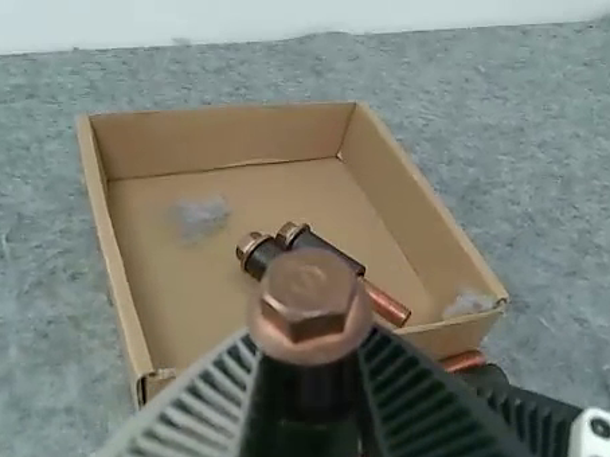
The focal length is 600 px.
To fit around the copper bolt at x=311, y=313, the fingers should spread 19 mm.
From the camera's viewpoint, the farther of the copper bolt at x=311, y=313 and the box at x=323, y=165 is the box.
